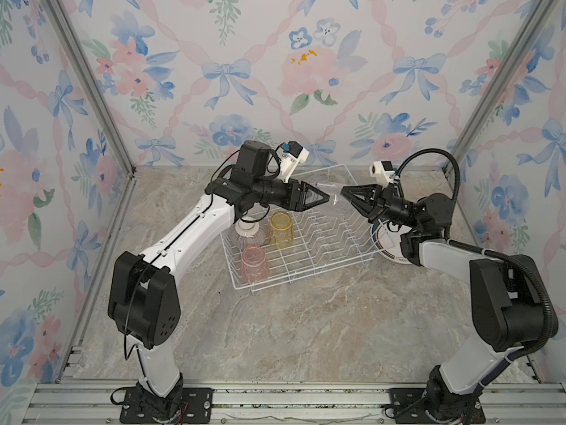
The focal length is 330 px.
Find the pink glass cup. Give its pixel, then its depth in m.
(254, 267), 0.871 m
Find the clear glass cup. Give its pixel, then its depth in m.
(366, 293), 0.925 m
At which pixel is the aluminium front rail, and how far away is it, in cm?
(245, 420), 74.2 cm
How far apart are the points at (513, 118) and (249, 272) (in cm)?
86.0
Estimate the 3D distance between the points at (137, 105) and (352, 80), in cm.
67.3
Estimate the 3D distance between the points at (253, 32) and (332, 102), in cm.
32.3
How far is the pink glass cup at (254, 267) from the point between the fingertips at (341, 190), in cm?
30.1
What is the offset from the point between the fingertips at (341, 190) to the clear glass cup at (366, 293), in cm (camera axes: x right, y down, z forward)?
10.1, 27.9, 15.2
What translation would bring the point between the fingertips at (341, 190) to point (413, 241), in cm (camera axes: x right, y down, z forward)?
14.5, 11.3, -4.9
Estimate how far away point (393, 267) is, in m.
0.984
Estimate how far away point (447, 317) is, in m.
0.887
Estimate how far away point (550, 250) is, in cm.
82.2
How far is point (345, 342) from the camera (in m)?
0.848
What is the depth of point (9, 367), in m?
0.696
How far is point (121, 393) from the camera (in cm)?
76.1
